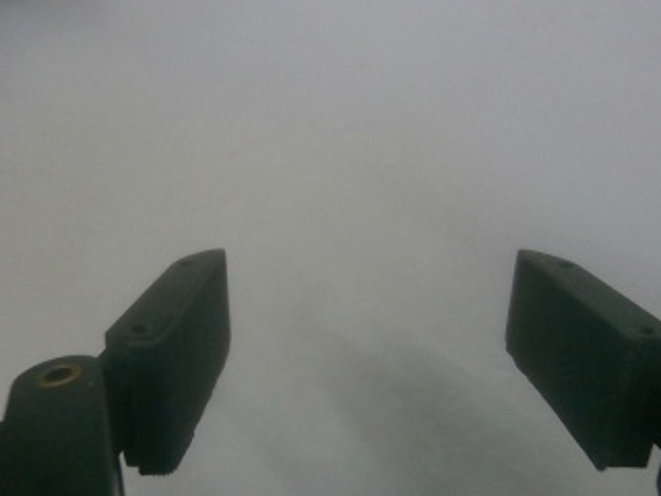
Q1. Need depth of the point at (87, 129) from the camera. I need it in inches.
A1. Around 7.8in.

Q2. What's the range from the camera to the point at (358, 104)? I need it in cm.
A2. Somewhere near 19.5cm.

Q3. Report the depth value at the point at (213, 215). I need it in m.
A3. Maybe 0.166m.

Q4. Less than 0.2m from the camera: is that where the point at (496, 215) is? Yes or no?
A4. yes

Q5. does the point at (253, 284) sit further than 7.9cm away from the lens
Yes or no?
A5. yes

